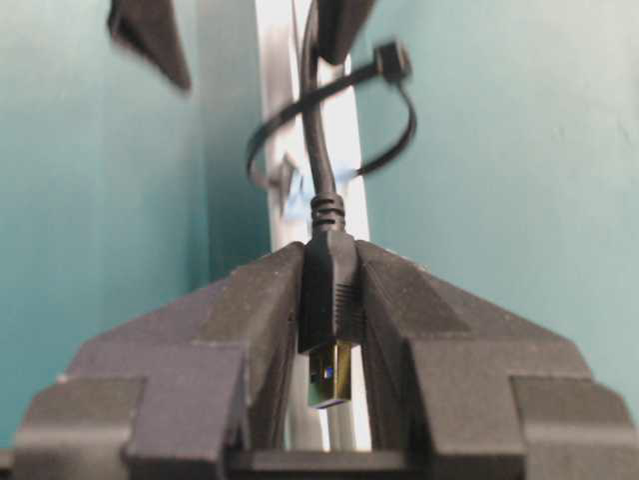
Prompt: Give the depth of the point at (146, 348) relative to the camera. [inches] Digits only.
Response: 3.1

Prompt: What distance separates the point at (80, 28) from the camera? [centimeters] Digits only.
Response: 23.2

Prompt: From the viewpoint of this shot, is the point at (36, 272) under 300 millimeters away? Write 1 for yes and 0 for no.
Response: 1

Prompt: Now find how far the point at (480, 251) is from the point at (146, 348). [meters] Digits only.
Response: 0.163

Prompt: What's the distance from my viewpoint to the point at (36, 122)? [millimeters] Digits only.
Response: 223

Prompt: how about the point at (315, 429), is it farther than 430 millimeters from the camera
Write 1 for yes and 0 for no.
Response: 0

